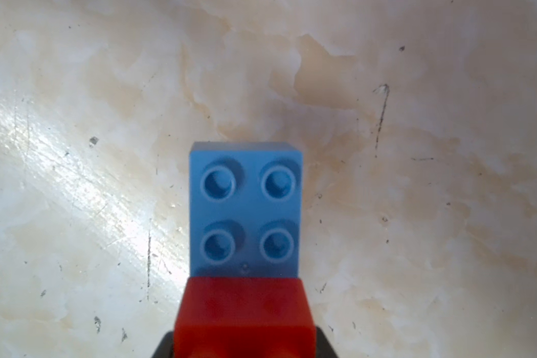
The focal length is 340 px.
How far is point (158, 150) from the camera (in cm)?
16.7
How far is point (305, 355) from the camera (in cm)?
8.0
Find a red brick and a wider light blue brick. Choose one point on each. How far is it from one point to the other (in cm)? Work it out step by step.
Red brick: at (244, 310), depth ≈ 8.4 cm
Wider light blue brick: at (247, 204), depth ≈ 9.7 cm
Difference in the image plane ≈ 2.3 cm
Depth difference = 9.7 - 8.4 = 1.3 cm
Straight-line distance = √(difference in the image plane² + depth difference²) = √(2.3² + 1.3²) = 2.6 cm
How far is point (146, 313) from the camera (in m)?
0.178
